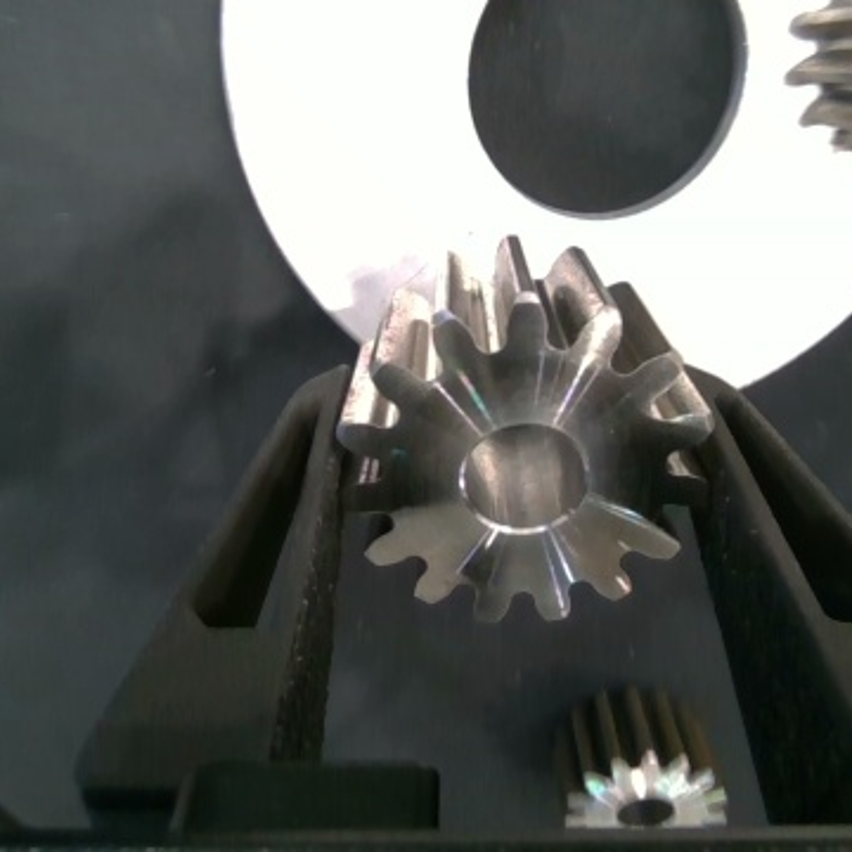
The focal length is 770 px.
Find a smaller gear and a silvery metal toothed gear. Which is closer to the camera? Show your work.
Smaller gear: at (630, 744), depth: about 20.0 cm
Silvery metal toothed gear: at (519, 427), depth: about 9.9 cm
Comparison: 9.9 < 20.0
Closer to the camera: silvery metal toothed gear
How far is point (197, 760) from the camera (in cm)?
6.4
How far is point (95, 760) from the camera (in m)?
0.07
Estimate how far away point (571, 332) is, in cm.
10.0
